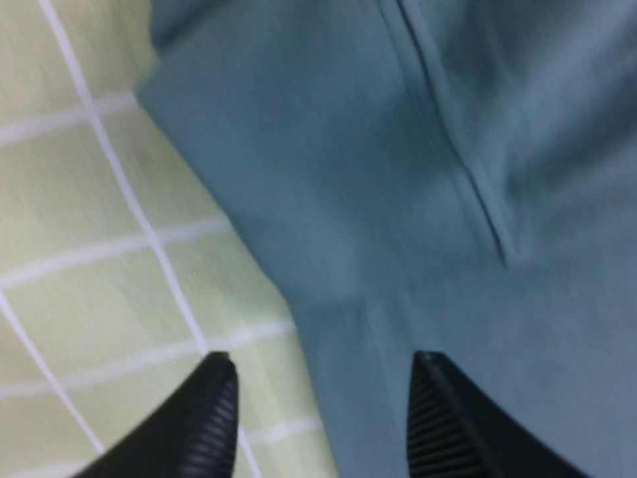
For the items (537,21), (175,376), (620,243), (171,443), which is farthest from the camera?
(175,376)

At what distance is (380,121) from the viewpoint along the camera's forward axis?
0.467 feet

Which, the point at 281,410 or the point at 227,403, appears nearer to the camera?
the point at 227,403

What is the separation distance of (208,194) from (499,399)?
0.103 meters

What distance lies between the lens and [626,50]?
13.3 centimetres

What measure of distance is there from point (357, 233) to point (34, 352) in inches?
3.98

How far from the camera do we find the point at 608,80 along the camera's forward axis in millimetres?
136

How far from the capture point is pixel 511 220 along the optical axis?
15.2 cm

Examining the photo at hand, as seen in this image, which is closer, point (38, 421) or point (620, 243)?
point (620, 243)

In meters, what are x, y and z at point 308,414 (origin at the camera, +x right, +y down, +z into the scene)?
(-0.003, 0.054, 0.182)

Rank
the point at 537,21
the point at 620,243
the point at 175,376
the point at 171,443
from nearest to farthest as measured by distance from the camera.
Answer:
the point at 171,443 → the point at 537,21 → the point at 620,243 → the point at 175,376

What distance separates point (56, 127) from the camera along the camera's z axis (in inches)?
5.77

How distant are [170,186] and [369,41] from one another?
0.060 m

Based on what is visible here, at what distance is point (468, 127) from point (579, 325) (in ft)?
0.215

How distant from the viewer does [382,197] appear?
151 mm

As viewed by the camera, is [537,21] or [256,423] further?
[256,423]

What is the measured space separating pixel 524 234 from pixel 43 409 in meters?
0.151

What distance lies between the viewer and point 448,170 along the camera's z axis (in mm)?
147

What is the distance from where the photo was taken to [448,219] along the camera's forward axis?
15.3 cm

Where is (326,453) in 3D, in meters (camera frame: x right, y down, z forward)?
(0.003, 0.068, 0.188)

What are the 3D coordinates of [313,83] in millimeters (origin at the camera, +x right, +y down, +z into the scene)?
(-1, -36, 139)

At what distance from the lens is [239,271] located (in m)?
0.162
